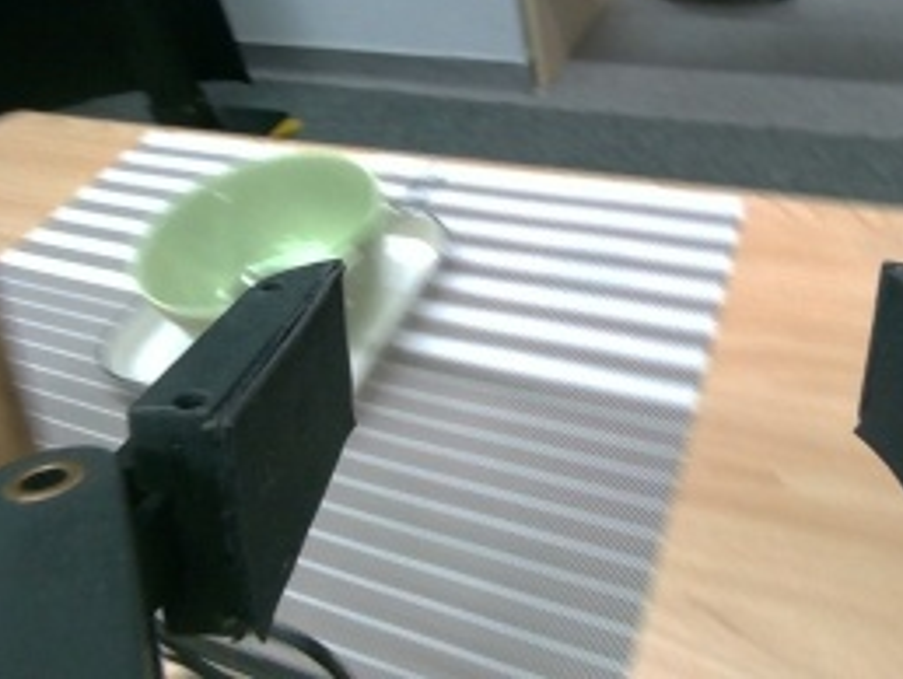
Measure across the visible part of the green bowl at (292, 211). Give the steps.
Physical size ≈ 12.3 cm
Opposite edges: (135, 265), (385, 211)
Size in pixels = √((385 − 135)² + (265 − 211)²) = 256 px
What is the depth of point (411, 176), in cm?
49.0
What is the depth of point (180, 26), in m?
1.632
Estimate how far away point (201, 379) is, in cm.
6.9
